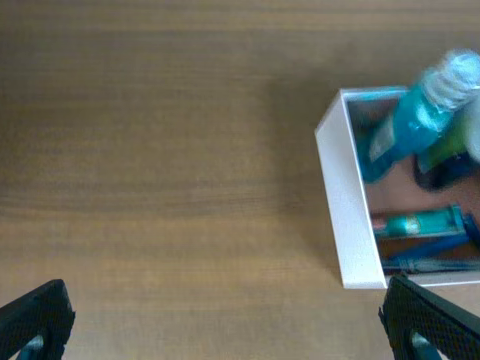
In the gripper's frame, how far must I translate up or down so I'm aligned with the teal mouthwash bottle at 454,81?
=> 3cm up
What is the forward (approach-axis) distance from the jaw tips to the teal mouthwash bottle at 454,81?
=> 18cm
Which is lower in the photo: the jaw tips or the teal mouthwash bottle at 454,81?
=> the jaw tips
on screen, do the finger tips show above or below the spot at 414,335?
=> above
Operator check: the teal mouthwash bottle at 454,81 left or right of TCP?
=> right
